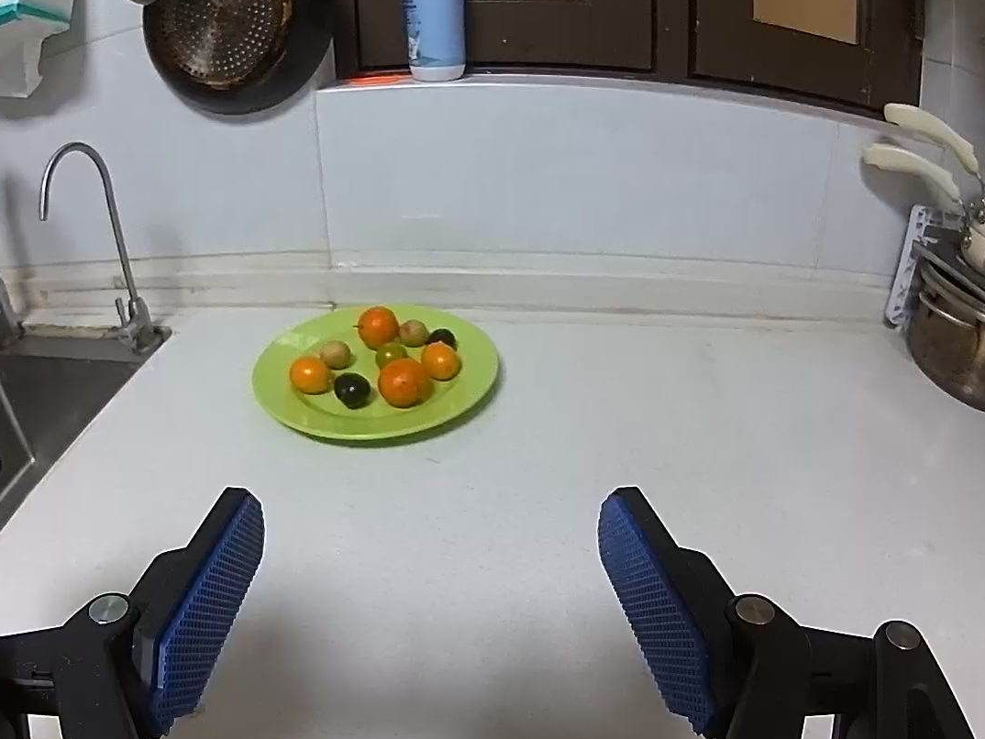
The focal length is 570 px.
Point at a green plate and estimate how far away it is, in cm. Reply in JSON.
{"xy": [470, 398], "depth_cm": 44.9}
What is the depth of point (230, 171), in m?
0.60
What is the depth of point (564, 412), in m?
0.46
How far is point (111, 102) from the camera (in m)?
0.56
